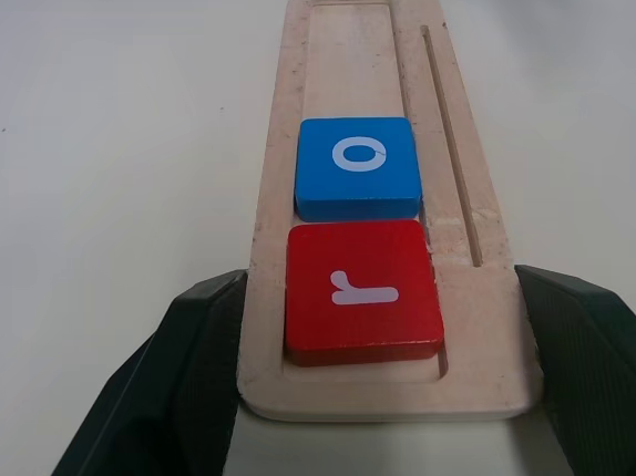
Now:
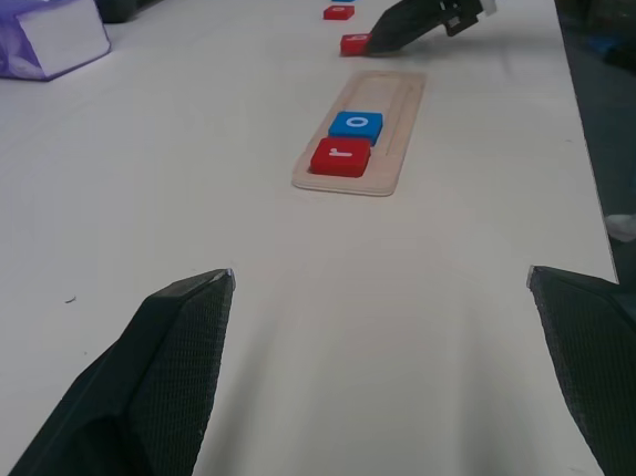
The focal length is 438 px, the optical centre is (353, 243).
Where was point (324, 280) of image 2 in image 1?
out of view
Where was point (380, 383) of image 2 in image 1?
out of view
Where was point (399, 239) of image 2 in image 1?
out of view
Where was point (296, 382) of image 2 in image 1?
out of view
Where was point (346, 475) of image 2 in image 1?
out of view
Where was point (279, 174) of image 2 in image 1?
hidden
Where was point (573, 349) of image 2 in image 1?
on the gripper
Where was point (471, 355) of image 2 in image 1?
out of view
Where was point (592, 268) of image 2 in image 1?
out of view
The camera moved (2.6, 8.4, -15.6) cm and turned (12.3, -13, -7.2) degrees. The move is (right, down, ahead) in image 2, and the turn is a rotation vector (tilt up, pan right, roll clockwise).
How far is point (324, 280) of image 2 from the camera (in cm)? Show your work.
Match in image 1: out of view, so can't triangulate
Depth by eye ≈ 18.9 cm
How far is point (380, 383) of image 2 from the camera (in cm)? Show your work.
Match in image 1: out of view, so can't triangulate
Depth by eye ≈ 15.2 cm
